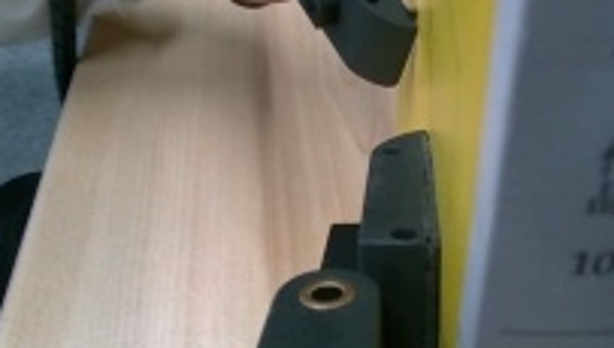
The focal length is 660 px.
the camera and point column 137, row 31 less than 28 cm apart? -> no
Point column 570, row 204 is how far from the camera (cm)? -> approximately 4.8 cm
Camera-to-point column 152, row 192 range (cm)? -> approximately 26.3 cm
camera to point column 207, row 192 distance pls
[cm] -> approximately 26.0 cm
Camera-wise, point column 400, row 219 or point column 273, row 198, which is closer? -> point column 400, row 219
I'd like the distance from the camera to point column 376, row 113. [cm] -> approximately 28.7 cm
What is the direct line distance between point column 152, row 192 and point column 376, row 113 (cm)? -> approximately 9.6 cm
